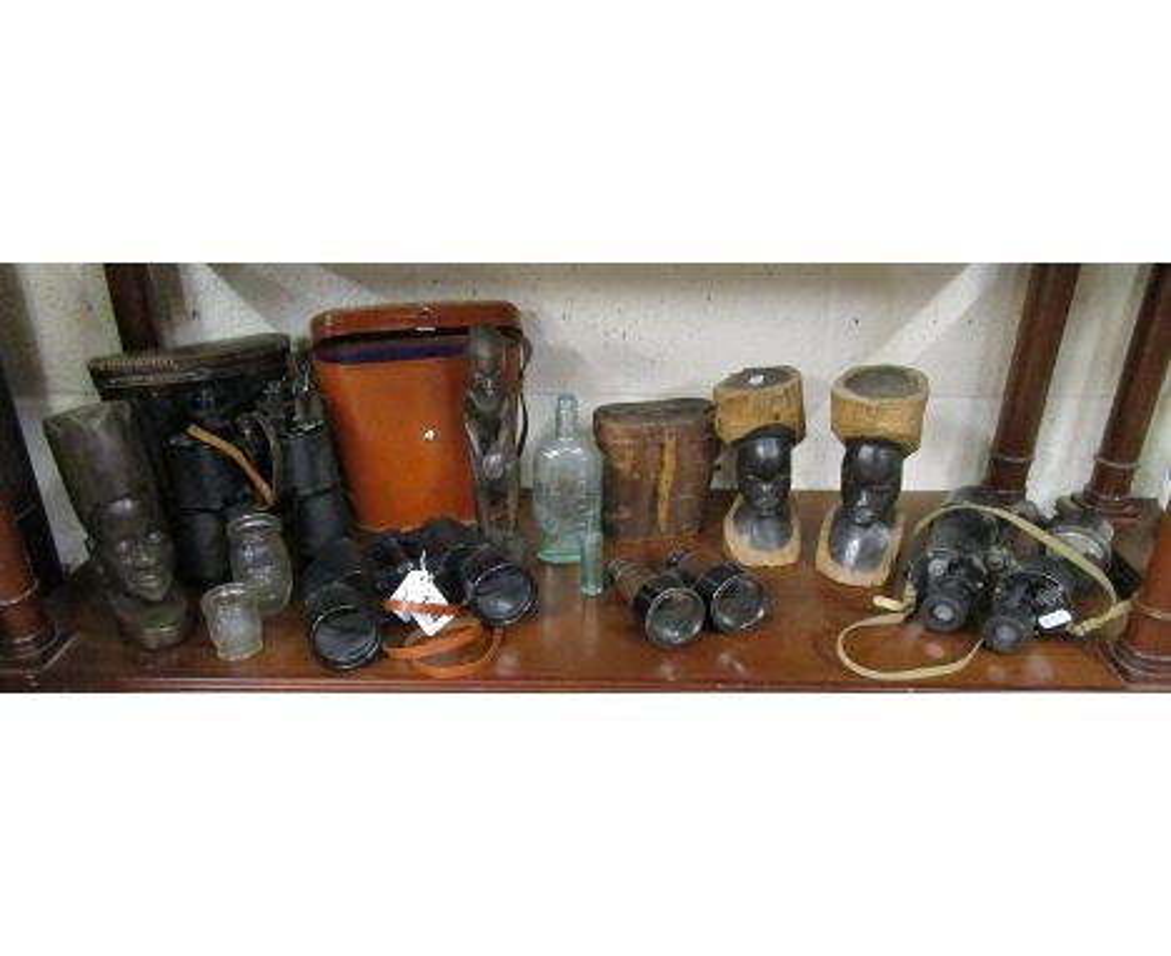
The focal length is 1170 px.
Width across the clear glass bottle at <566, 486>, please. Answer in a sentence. Edge to edge, the clear glass bottle at <566, 486> spans 6.7 centimeters.
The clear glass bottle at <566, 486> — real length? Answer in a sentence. The physical length of the clear glass bottle at <566, 486> comes to roughly 17.0 centimeters.
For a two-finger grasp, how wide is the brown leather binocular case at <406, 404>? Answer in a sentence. To fit around the brown leather binocular case at <406, 404>, the fingers should spread 22.8 centimeters.
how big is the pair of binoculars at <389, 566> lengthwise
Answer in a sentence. Judging from the image, the pair of binoculars at <389, 566> is about 20.2 centimeters long.
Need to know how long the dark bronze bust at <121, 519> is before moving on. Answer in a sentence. The maximum extent of the dark bronze bust at <121, 519> is roughly 22.6 centimeters.
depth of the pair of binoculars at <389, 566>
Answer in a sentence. Measured from the camera, the pair of binoculars at <389, 566> is 112.2 centimeters away.
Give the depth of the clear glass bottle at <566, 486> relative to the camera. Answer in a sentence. From the viewpoint of this photo, the clear glass bottle at <566, 486> is 120.8 centimeters away.
